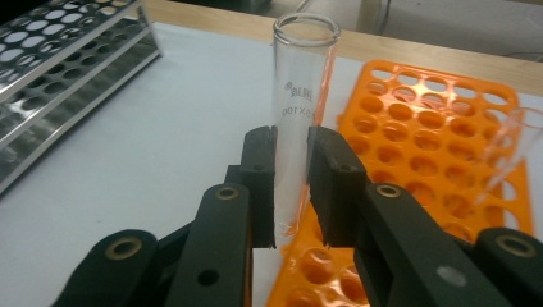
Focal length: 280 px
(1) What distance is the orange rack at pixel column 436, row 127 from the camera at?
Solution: About 20.7 centimetres from the camera.
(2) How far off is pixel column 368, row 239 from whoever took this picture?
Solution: Roughly 7.3 centimetres.
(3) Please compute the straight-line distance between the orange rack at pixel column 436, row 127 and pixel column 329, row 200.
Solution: Just about 17.1 centimetres.
